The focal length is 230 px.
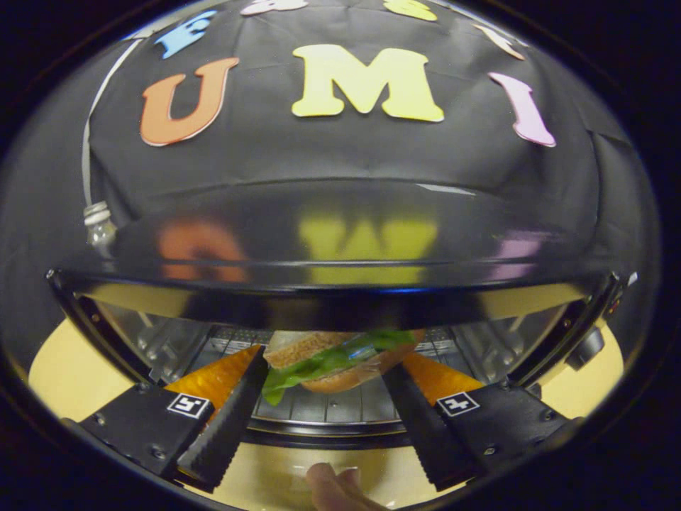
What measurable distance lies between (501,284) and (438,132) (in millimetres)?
517

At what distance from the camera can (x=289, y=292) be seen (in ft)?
0.20

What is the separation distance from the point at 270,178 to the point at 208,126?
0.749 feet

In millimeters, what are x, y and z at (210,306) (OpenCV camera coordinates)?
(-42, 19, 64)

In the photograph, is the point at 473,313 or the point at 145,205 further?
the point at 145,205

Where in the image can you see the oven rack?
[326, 404]

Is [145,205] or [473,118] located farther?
[145,205]

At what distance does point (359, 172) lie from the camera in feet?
1.53

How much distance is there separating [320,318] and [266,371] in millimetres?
86

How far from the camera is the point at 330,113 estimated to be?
411mm

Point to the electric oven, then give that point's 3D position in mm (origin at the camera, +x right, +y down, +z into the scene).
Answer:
[326, 284], at (-4, 9, 62)

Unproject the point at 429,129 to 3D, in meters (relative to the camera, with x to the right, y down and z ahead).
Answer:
(0.213, -0.324, 0.417)

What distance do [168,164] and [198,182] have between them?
124 mm

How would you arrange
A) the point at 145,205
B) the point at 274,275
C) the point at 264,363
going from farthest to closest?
the point at 145,205
the point at 264,363
the point at 274,275

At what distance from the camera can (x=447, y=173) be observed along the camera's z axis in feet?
1.50

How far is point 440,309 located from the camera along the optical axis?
67mm

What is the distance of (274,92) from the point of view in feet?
1.22

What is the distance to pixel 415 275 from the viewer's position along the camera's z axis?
0.218ft

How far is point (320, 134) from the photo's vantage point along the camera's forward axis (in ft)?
1.41
